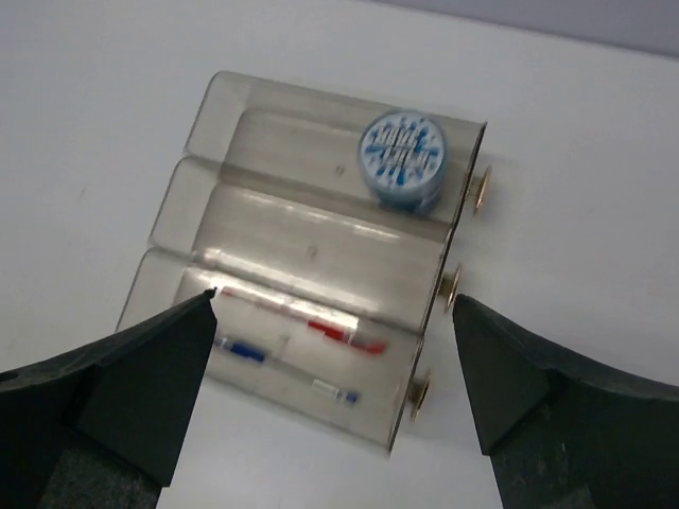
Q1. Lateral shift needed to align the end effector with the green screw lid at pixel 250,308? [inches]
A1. No green screw lid in this image

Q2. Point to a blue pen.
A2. 247,350

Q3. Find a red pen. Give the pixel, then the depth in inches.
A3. 335,333, 13.7 inches

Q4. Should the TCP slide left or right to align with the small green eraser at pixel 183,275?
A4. No small green eraser in view

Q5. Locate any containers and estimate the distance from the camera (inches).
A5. 265,212, 14.7 inches

